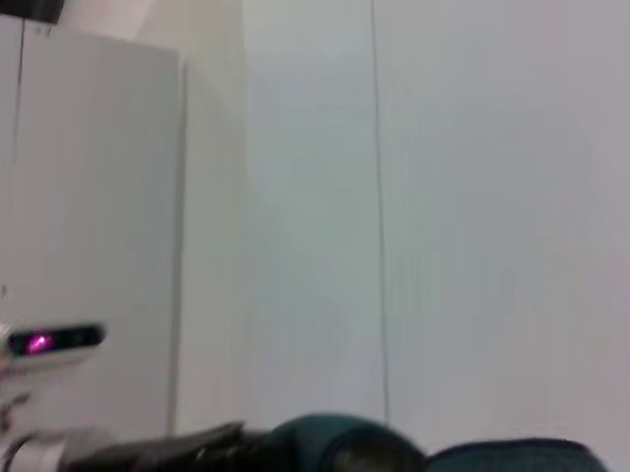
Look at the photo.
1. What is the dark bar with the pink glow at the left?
It looks like a camera or sensor bar.
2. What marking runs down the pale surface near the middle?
A thin, dark, nearly vertical line runs down it.
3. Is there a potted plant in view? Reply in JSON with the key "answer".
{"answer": "no"}
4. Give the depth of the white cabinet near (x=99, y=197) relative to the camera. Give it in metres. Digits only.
1.190
